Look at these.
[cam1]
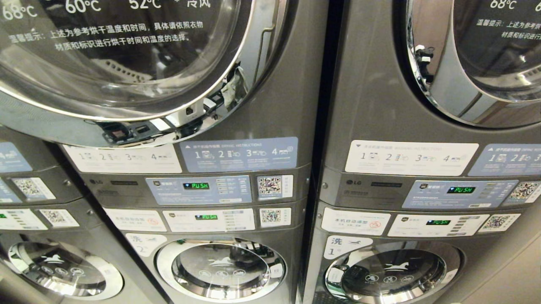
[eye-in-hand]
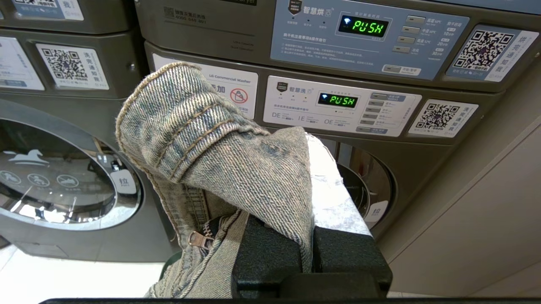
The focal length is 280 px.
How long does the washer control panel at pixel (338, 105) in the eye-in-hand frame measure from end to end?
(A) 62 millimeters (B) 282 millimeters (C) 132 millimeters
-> (B) 282 millimeters
